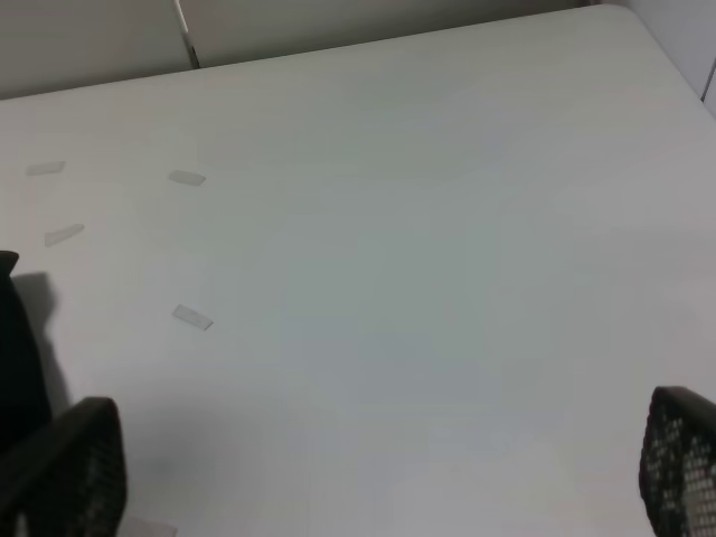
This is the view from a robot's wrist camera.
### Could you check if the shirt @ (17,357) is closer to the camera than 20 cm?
no

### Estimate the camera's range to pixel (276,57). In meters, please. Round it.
0.68 m

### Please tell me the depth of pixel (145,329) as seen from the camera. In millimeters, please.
477 mm

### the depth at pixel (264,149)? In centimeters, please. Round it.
59 cm

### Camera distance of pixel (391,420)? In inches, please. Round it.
16 in

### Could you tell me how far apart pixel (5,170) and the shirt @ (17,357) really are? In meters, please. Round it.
0.22 m

